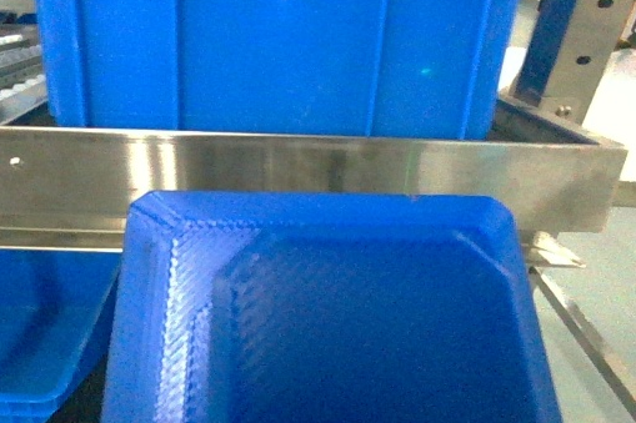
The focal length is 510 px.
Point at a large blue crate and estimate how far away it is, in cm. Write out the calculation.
Pixel: (341, 9)
Edges: (39, 11), (514, 11)
Apparent size = 514 - 39 = 475 px
Physical size ~ 31.1 cm
Distance = focal length * physical size / apparent size = 510 * 31.1 / 475 = 33.4 cm
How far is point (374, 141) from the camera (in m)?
0.35
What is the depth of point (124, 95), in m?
0.35
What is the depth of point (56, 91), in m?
0.35
